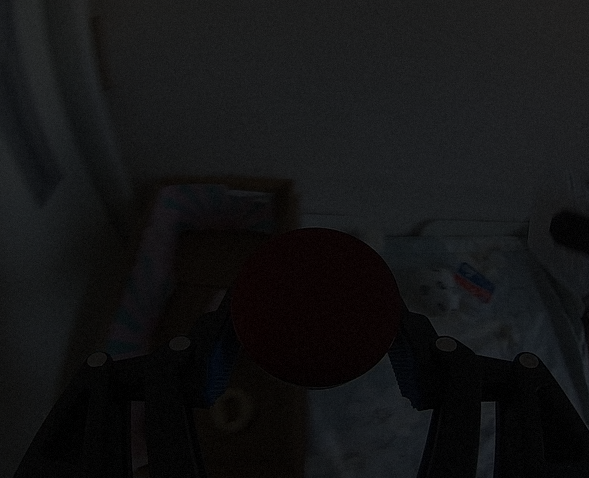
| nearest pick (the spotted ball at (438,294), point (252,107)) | point (252,107) |
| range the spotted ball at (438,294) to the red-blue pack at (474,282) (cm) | 8.7 |
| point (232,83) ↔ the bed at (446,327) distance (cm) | 40.3 |
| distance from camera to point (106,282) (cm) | 33.8 |
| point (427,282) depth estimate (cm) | 36.1 |
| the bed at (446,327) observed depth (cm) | 35.4 |
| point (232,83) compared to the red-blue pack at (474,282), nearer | point (232,83) |
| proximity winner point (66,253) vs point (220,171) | point (66,253) |
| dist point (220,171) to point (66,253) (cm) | 21.4 |
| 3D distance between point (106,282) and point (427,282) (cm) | 43.1 |
